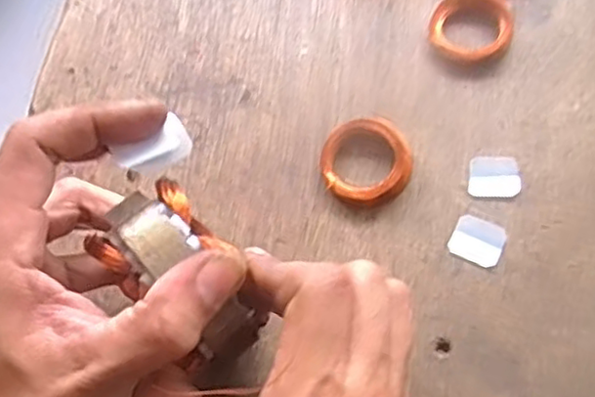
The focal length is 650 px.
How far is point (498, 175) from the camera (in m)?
0.321
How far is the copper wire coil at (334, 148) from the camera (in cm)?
32.7
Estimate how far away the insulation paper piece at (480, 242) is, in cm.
31.0
